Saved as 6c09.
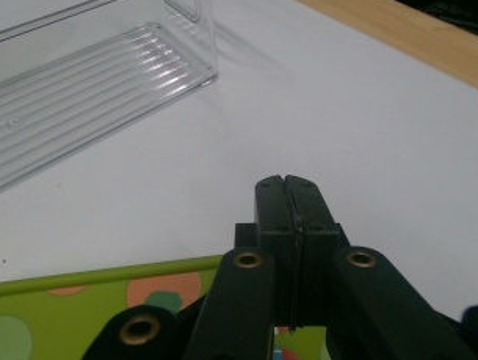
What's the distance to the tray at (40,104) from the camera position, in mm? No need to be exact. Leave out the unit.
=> 226
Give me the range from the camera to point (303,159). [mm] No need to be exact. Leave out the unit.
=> 194
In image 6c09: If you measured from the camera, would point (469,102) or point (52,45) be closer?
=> point (469,102)
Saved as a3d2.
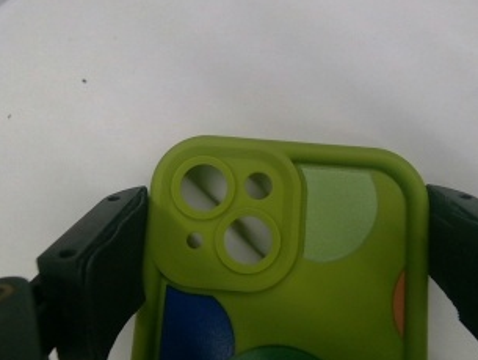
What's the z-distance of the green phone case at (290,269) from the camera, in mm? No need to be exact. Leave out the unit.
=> 80
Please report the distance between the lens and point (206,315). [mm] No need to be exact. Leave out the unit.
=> 80
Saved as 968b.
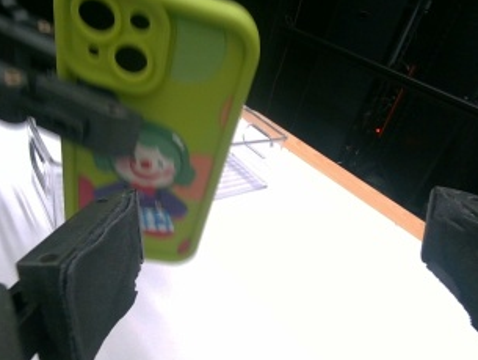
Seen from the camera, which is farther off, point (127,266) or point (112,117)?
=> point (112,117)
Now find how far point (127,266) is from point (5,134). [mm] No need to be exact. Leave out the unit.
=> 402
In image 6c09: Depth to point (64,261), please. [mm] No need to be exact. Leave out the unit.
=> 164
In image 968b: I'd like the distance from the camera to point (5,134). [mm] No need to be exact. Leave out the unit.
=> 397
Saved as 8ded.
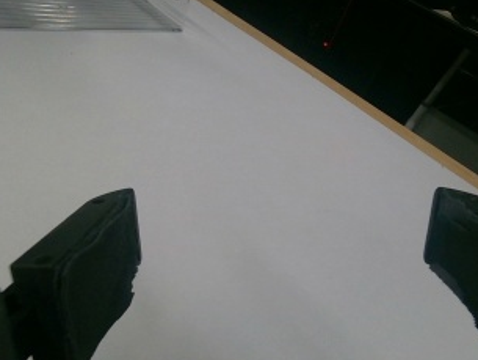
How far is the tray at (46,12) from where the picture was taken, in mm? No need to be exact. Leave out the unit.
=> 344
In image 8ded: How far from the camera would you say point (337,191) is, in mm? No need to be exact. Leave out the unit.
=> 280
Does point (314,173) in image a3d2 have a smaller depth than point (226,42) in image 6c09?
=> yes
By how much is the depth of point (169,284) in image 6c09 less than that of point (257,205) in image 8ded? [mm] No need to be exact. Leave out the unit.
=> 92
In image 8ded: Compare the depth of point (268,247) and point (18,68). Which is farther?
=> point (18,68)
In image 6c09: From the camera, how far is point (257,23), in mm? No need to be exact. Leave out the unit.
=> 279
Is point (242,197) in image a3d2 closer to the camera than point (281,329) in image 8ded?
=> yes
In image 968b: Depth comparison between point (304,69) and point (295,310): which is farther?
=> point (304,69)
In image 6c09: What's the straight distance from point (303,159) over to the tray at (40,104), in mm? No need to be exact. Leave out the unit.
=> 173
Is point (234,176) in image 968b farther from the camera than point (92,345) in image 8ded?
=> yes
